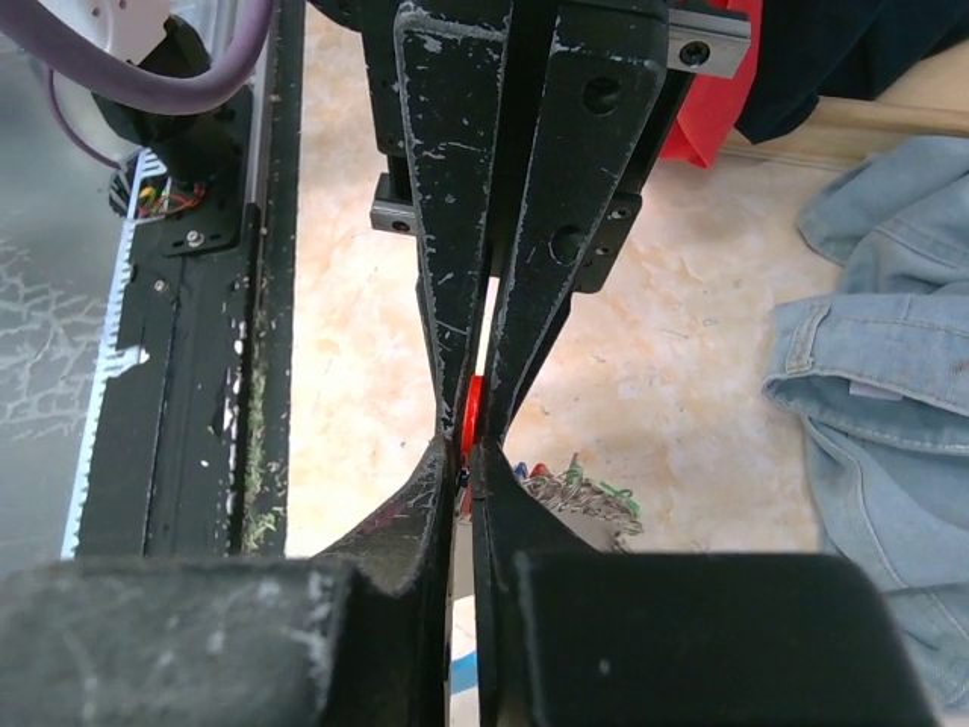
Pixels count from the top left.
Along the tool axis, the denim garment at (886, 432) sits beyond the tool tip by 10.6 cm.
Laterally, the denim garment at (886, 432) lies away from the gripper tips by 23.3 cm right.
